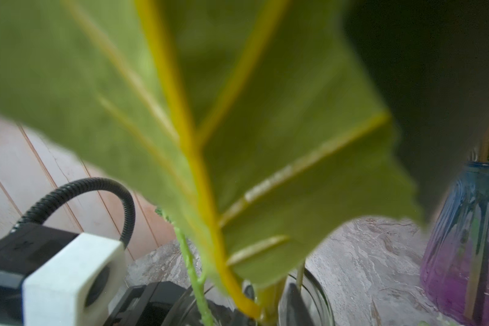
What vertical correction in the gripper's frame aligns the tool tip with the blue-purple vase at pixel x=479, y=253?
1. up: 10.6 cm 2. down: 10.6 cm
2. down: 10.6 cm
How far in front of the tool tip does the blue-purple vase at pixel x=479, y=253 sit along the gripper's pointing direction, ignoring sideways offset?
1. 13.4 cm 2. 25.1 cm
1. 13.4 cm
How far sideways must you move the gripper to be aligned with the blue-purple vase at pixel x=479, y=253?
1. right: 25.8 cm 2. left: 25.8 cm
1. right: 25.8 cm
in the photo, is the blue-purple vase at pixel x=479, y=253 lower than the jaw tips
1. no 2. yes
1. no
